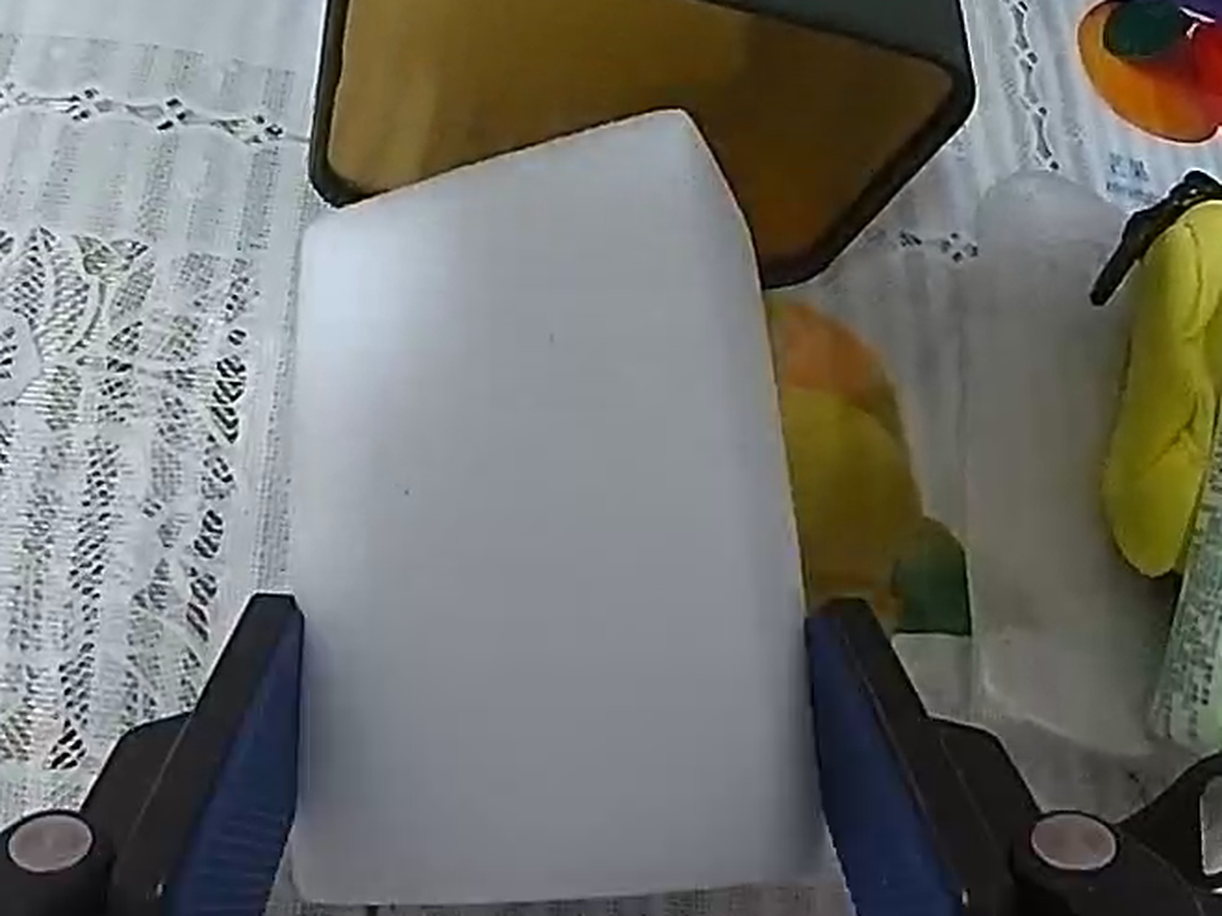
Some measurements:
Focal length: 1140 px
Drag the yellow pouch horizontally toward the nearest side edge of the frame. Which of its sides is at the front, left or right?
right
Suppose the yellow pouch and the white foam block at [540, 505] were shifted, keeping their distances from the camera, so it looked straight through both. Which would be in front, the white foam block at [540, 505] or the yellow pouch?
the white foam block
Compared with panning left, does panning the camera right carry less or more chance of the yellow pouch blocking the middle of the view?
more
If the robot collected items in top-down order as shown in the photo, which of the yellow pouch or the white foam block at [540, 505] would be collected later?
the white foam block
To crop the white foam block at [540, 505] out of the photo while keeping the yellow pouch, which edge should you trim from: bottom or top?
bottom
